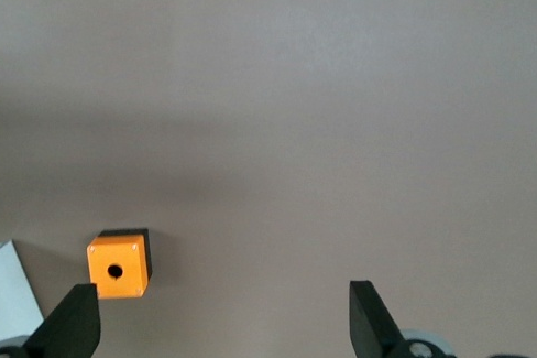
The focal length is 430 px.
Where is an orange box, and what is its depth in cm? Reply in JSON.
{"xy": [119, 255], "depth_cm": 59.3}
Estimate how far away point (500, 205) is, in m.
0.64
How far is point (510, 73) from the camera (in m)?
0.61
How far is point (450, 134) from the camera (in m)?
0.63
